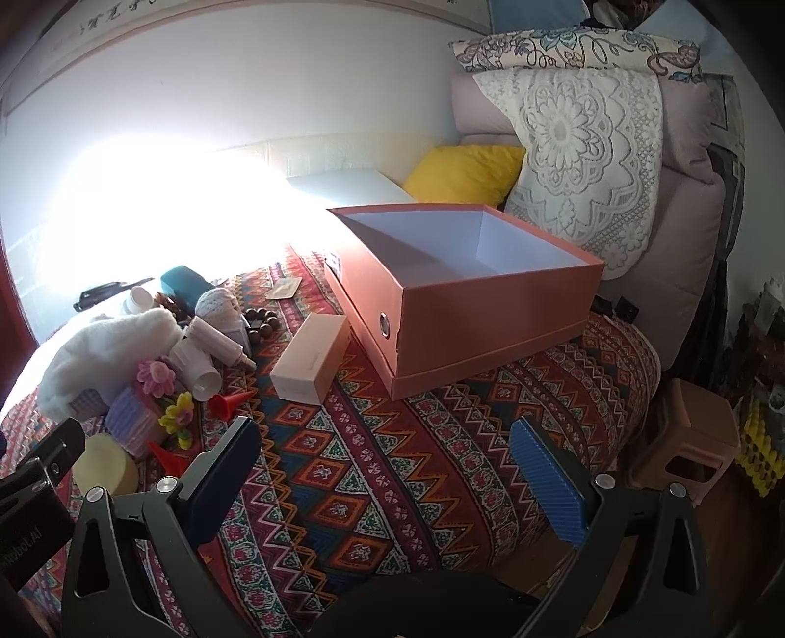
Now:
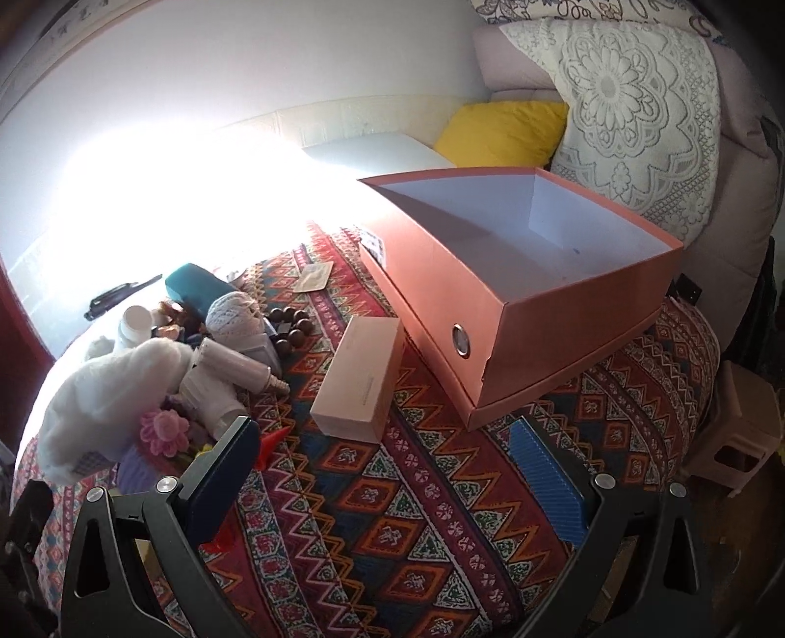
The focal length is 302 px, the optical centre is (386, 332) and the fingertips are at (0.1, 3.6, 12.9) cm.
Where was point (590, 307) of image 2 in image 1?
[489, 303]
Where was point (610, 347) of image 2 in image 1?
[527, 347]
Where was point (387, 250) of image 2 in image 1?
[343, 265]
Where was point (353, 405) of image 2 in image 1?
[302, 370]
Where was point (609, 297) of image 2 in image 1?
[509, 297]
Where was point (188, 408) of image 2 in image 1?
[175, 367]
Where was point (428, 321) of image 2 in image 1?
[366, 317]
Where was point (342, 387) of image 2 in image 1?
[295, 358]
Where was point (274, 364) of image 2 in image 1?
[245, 346]
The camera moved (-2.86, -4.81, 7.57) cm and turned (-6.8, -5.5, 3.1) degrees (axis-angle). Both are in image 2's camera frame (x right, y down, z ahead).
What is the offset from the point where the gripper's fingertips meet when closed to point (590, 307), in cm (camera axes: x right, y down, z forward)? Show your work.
Match in image 1: (489, 303)
Lens distortion: too large to triangulate
Estimated depth ≈ 19.0 cm
Right of the camera ≈ 15.4 cm
Down from the camera ≈ -1.9 cm
From the fingertips = (right, down, depth) − fingertips = (15.4, -1.9, 19.0) − (0.1, 3.6, 12.9) = (15.3, -5.5, 6.1) cm
Between the fingers? no
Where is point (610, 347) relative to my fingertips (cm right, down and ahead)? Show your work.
Match in image 1: (527, 347)
Lens distortion: too large to triangulate
Estimated depth ≈ 25.4 cm
Right of the camera ≈ 23.5 cm
Down from the camera ≈ 1.6 cm
From the fingertips = (right, down, depth) − fingertips = (23.5, 1.6, 25.4) − (0.1, 3.6, 12.9) = (23.4, -2.0, 12.5) cm
Between the fingers? no
